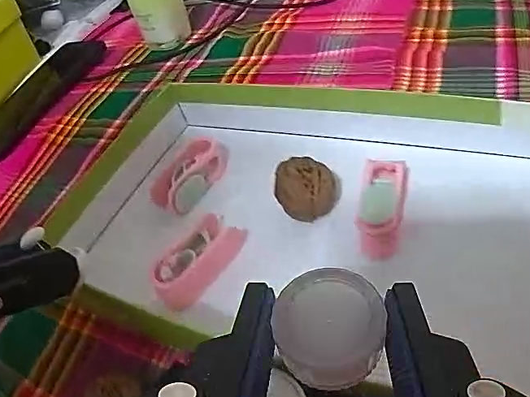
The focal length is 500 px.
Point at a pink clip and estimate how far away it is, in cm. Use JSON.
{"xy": [203, 253], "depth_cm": 22.0}
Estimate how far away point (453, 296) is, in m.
0.20
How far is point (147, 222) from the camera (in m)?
0.27
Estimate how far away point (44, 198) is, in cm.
31.0
